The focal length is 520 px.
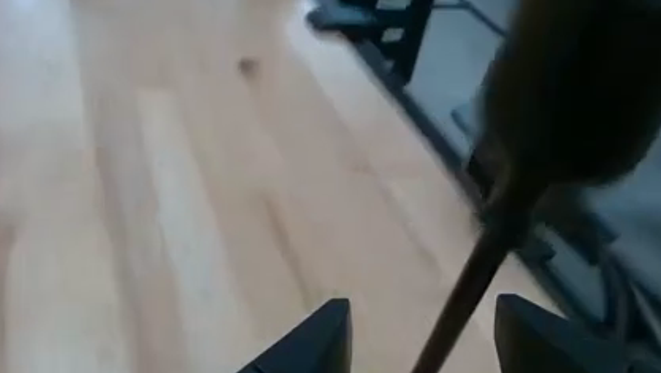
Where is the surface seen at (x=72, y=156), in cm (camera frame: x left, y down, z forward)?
(13.5, -1.5, 28.2)

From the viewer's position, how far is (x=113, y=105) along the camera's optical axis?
321 mm

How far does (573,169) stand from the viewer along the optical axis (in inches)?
3.14

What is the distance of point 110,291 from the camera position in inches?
8.68

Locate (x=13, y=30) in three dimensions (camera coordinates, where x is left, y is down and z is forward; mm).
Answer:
(212, -104, 369)

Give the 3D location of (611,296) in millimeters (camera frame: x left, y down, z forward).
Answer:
(-140, 54, 242)

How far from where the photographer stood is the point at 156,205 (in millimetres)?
263

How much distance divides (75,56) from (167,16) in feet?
0.30

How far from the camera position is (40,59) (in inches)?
13.68

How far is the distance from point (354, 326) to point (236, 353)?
5.2cm

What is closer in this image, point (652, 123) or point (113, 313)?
point (652, 123)

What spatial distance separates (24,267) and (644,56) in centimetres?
23.8

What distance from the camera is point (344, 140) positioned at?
0.33 m

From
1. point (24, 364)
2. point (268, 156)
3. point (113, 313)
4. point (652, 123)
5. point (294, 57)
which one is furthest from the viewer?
point (294, 57)

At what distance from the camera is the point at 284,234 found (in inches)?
10.27

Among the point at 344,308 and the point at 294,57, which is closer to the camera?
the point at 344,308

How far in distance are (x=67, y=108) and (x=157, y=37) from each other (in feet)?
0.35

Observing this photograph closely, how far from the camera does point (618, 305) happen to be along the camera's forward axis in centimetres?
24.0

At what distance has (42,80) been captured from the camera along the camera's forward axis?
0.33m

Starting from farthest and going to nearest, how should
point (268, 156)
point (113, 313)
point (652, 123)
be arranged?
point (268, 156) → point (113, 313) → point (652, 123)

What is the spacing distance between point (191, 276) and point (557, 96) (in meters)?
0.19

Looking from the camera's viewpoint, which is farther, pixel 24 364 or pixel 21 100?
pixel 21 100

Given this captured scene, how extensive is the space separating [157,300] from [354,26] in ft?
1.05
